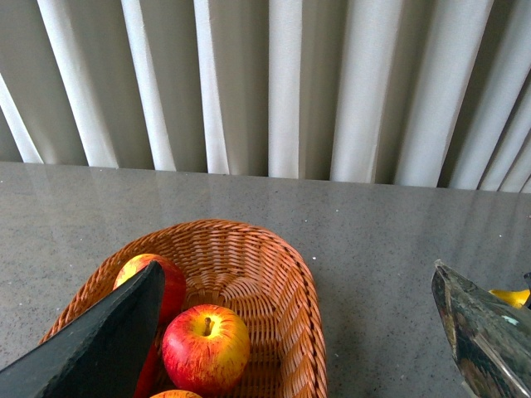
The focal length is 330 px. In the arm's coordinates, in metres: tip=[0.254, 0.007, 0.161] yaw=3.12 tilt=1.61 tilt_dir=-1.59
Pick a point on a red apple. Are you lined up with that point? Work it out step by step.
Red apple: at (205, 342)
Where the gripper would land, going straight down: below the picture
Offset right in the picture ≈ -0.052 m
Offset up in the picture ≈ 0.099 m
Picture right, in the arm's axes = (cos(yaw), sin(yaw)) = (cos(3.12), sin(3.12)) = (-1.000, 0.022)
Picture up, in the arm's axes = (-sin(yaw), cos(yaw)) = (-0.022, -1.000)
Move = offset right * picture right + offset up * picture up = -0.052 * (-1.000, 0.022) + 0.099 * (-0.022, -1.000) = (0.050, -0.100) m
Target = tip + move = (0.254, 0.007) + (0.050, -0.100) = (0.304, -0.093) m
Length of the move = sqrt(0.050^2 + (-0.100)^2) = 0.112 m
Lined up (within 0.02 m)? 0.112 >= 0.02, so no
